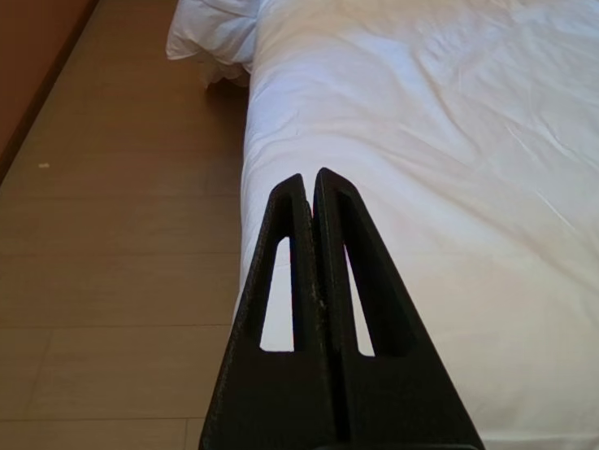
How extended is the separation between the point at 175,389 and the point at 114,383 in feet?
0.407

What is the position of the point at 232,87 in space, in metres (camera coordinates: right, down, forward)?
(-0.232, -0.474, 1.787)

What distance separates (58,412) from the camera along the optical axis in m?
0.986

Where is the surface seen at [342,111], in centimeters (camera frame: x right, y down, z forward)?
(5.1, -13.9, 64.5)

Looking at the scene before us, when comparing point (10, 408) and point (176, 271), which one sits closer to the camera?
point (10, 408)

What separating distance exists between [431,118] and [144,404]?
755 mm

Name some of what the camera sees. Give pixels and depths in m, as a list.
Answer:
- floor (109,240): 1.292 m

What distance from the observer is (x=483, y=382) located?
16.36 inches

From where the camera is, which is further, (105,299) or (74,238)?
(74,238)

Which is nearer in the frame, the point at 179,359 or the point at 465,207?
the point at 465,207

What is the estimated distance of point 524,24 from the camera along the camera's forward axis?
0.831 meters

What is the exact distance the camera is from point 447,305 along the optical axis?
0.448 m

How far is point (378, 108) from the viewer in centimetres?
65.0

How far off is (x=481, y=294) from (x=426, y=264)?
0.170 ft

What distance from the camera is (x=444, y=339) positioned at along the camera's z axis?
1.414 ft

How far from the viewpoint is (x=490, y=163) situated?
1.895ft

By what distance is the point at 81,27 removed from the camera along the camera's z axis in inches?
81.90

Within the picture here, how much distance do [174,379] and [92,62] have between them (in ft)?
4.438
